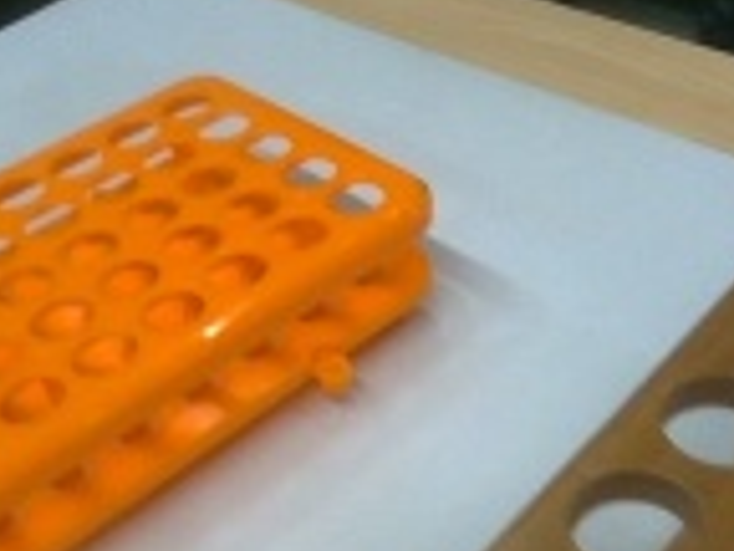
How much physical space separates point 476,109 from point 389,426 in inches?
6.95

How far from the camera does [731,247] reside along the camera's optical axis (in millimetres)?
371

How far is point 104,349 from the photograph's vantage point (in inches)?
11.78

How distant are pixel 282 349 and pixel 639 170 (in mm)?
163

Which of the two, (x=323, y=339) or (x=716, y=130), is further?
(x=716, y=130)

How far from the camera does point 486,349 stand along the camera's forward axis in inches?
13.66

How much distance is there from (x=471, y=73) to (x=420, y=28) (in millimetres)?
90

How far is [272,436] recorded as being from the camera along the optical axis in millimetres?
329

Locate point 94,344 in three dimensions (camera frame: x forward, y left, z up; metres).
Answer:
(0.298, 0.073, -0.019)

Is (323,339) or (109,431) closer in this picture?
(109,431)

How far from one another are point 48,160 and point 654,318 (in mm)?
205

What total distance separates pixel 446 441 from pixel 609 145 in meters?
0.16

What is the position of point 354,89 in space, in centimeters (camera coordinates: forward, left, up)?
(48.1, 0.5, 7.9)

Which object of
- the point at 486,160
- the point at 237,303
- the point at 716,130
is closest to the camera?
the point at 237,303

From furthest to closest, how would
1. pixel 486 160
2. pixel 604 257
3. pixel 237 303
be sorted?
pixel 486 160, pixel 604 257, pixel 237 303

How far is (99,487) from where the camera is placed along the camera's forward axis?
293 millimetres

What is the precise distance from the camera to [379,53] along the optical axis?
502 mm

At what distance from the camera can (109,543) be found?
304 mm

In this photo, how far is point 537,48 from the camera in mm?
529

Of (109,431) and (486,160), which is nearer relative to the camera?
(109,431)

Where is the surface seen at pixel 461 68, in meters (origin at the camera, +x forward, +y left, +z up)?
(0.483, -0.041, 0.088)

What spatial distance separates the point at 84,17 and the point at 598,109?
264 mm

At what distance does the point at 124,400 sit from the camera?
0.28 meters
